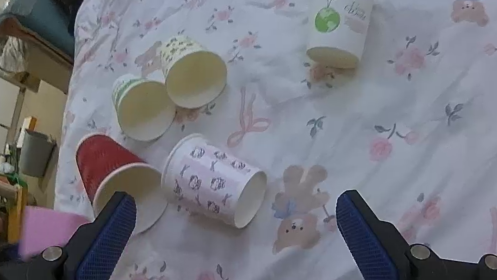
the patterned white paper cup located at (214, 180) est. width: 5.7 centimetres
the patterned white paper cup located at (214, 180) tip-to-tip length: 9.1 centimetres
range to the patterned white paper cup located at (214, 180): 21.8 centimetres
